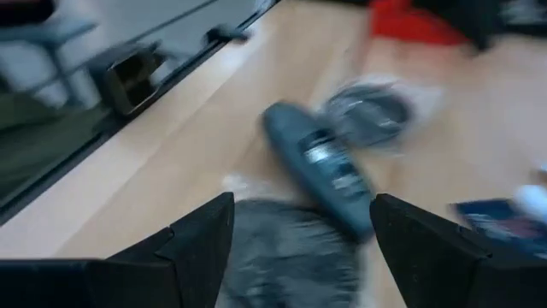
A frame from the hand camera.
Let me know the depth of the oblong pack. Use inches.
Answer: 7 inches.
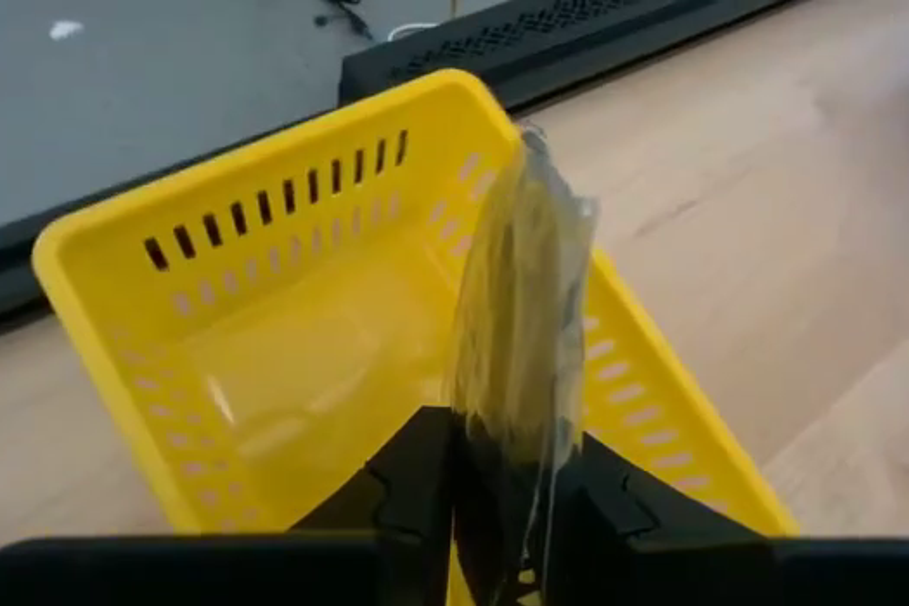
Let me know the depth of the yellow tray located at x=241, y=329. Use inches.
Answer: 6 inches.
